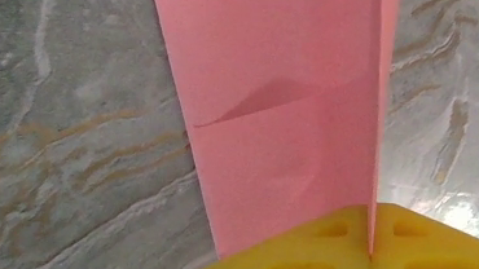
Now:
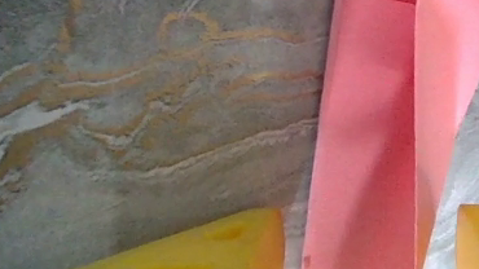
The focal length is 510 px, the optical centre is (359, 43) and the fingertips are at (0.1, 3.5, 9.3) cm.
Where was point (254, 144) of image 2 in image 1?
[129, 217]
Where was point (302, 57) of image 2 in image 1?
[152, 125]
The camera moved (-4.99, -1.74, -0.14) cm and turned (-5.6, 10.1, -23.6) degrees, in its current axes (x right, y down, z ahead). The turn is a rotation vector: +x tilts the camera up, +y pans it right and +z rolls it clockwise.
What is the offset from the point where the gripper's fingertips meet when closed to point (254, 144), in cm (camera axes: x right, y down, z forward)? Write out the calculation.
Same point in image 1: (129, 217)
Lens distortion: small
With the camera's turn undone = (129, 217) rotated by (5.6, -10.1, 23.6) degrees = (-29, 46)
Disparity in x = -29 - 254 = -283 px
Pixels from centre = -29 - 359 = -388 px
Depth = (focal length · move right - pixels from centre · move ahead) / disparity = (510 · (-4.99) - (-388) · (-0.14)) / (-283) = (-2544.9 - 54.32) / (-283) = -2599.22 / (-283) = 9.2 cm
Right of the camera = (x - centre x) · depth / focal length = (254 - 359) · 9.2 / 510 = -1.9 cm
Down from the camera = (y - centre y) · depth / focal length = (144 - 43) · 9.2 / 510 = 1.8 cm
From the fingertips = (right, down, depth) - fingertips = (-1.9, 1.8, 9.2) - (0.1, 3.5, 9.3) = (-2.0, -1.7, -0.1) cm
Would closing now pinch that exact spot? maybe
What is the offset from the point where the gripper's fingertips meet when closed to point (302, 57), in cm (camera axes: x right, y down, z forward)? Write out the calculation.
Same point in image 1: (152, 125)
Lens distortion: small
With the camera's turn undone = (152, 125) rotated by (5.6, -10.1, 23.6) degrees = (34, -36)
Disparity in x = 34 - 302 = -268 px
Pixels from centre = 34 - 359 = -325 px
Depth = (focal length · move right - pixels from centre · move ahead) / disparity = (510 · (-4.99) - (-325) · (-0.14)) / (-268) = (-2544.9 - 45.5) / (-268) = -2590.4 / (-268) = 9.7 cm
Right of the camera = (x - centre x) · depth / focal length = (302 - 359) · 9.7 / 510 = -1.1 cm
Down from the camera = (y - centre y) · depth / focal length = (57 - 43) · 9.7 / 510 = 0.3 cm
From the fingertips = (right, down, depth) - fingertips = (-1.1, 0.3, 9.7) - (0.1, 3.5, 9.3) = (-1.2, -3.2, 0.4) cm
Would closing now pinch that exact spot? no
